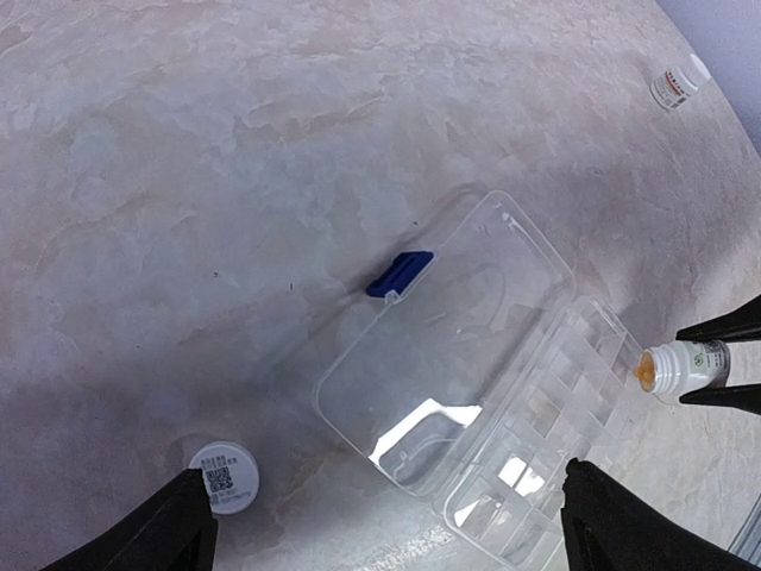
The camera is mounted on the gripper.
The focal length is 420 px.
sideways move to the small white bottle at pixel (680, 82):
right 27.3 cm
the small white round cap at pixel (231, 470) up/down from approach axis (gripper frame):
down 2.6 cm
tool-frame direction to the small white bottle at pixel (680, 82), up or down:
up
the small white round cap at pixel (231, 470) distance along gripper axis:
2.6 cm
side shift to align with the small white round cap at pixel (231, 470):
left 5.3 cm
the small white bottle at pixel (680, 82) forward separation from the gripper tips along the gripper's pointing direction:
27.2 cm
